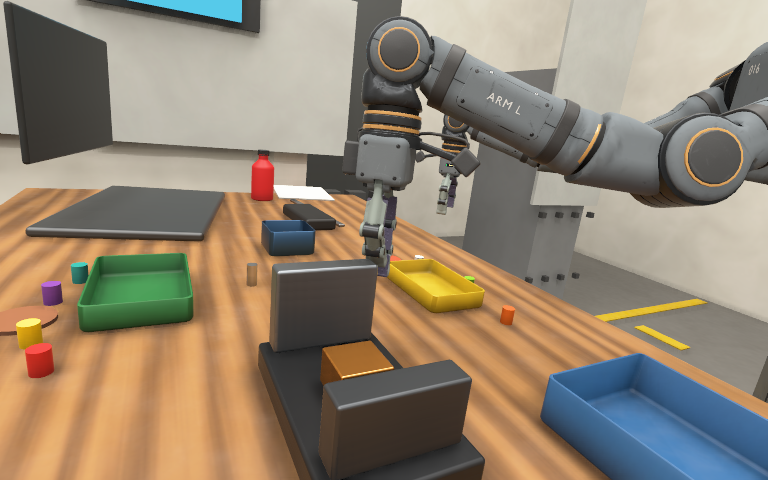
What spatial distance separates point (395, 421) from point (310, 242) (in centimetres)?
56.8

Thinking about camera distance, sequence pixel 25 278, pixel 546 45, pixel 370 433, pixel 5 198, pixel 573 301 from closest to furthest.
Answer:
pixel 370 433
pixel 25 278
pixel 5 198
pixel 573 301
pixel 546 45

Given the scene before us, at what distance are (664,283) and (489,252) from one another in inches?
87.15

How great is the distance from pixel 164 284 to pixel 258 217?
475 mm

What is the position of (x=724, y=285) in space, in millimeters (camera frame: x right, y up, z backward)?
(2747, -367, -3425)

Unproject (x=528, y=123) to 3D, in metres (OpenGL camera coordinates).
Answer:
(0.146, 0.118, -0.429)

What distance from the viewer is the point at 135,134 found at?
1463 millimetres

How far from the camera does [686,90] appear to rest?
3.630m

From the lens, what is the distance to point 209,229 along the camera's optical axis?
0.938 metres

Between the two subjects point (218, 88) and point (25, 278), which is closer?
point (25, 278)

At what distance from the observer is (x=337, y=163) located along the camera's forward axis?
2238 mm

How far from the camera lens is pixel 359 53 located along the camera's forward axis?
212.4cm

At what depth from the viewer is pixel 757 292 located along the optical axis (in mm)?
3235

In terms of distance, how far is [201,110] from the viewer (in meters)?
1.532

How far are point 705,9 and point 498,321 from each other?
4.277 metres

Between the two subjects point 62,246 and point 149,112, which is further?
point 149,112

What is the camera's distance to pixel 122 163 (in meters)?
1.517

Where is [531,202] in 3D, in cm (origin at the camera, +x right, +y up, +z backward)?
(78.5, 20.0, -226.0)

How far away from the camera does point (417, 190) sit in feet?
14.280

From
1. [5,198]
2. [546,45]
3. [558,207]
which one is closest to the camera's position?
[5,198]

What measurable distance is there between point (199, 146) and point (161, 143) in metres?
0.124

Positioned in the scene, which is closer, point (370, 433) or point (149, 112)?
point (370, 433)

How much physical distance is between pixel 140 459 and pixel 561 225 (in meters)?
2.440
